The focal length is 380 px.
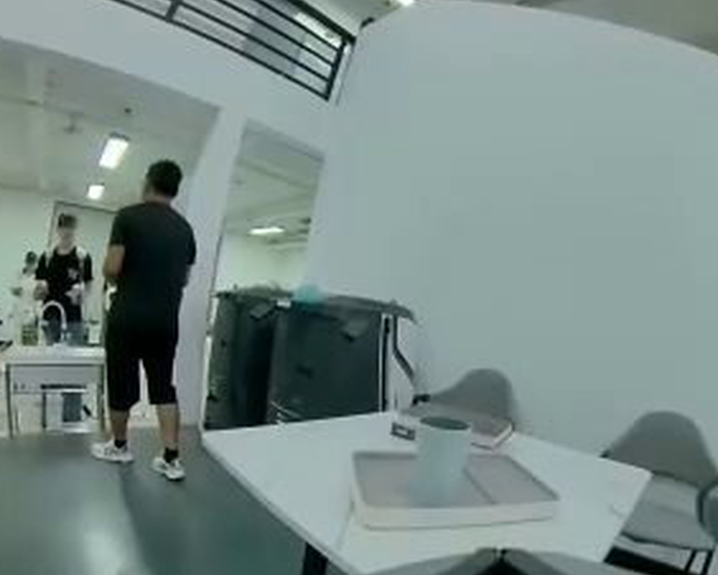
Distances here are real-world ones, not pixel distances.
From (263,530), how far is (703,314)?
2.140 m

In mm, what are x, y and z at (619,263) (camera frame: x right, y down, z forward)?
(1126, -150, 1444)

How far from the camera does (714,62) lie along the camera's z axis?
4.039ft

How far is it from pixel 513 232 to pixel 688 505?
1567 mm

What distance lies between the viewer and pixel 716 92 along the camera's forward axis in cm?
121.1

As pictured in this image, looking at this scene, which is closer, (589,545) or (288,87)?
(589,545)

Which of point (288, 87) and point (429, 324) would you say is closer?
point (429, 324)

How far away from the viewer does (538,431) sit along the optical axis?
5.199 feet

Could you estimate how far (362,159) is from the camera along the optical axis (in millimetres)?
3027

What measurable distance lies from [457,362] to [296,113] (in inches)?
97.49

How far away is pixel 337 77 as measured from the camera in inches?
142.66

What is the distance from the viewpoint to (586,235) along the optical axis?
5.216ft

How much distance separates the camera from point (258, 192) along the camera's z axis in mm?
5657

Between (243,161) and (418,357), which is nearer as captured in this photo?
(418,357)

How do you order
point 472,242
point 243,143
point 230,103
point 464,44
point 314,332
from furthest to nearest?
point 243,143 > point 230,103 > point 464,44 > point 472,242 > point 314,332

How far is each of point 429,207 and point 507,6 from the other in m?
1.526

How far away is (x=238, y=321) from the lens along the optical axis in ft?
8.019

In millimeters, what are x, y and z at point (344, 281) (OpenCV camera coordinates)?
(-103, -47, 2898)

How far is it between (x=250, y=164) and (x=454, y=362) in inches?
126.71

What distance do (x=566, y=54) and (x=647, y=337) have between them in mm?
1671

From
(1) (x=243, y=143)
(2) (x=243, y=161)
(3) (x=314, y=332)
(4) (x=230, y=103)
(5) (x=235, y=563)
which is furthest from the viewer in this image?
(2) (x=243, y=161)

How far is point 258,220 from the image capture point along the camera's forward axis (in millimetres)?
6553

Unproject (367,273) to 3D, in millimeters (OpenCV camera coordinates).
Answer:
(58, -97, 2719)
